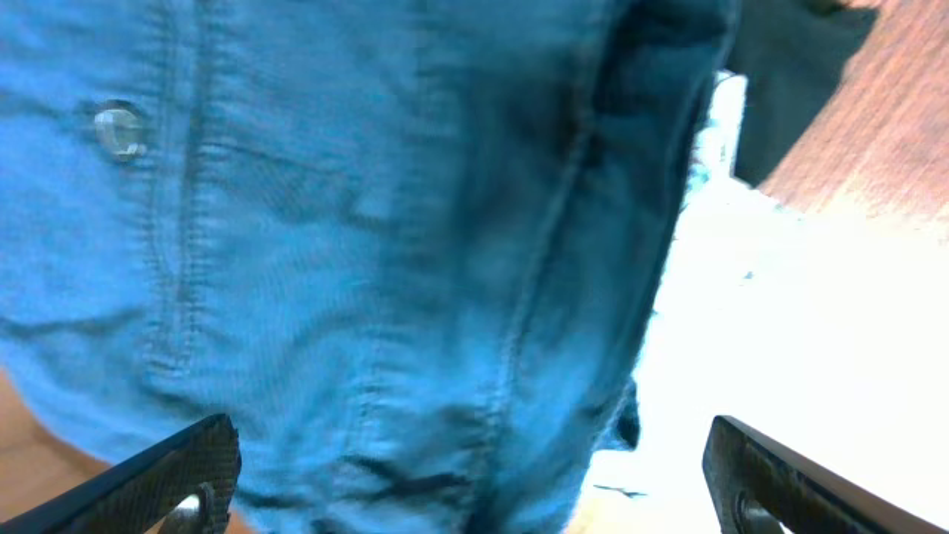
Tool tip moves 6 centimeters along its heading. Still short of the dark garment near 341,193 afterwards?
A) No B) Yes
B
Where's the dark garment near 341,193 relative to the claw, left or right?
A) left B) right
A
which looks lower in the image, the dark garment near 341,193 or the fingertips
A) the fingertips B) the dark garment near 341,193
A
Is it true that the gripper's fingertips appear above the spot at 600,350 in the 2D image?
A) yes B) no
B
